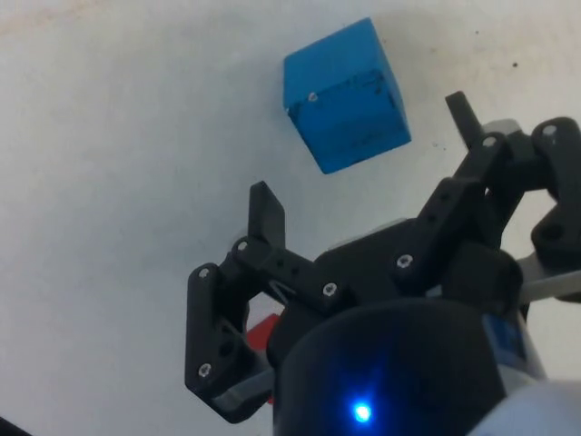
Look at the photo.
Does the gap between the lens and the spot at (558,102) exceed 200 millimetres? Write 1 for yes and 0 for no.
1
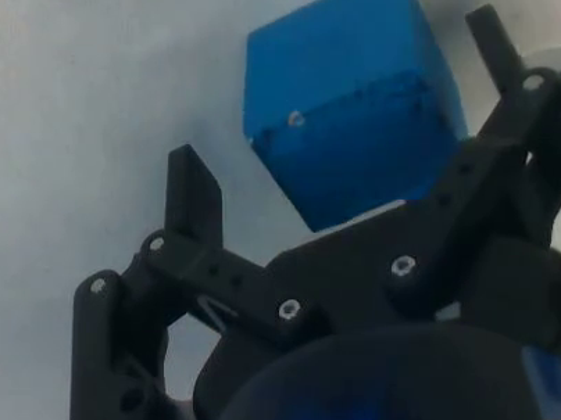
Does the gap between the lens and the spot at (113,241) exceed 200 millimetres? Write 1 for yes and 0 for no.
1
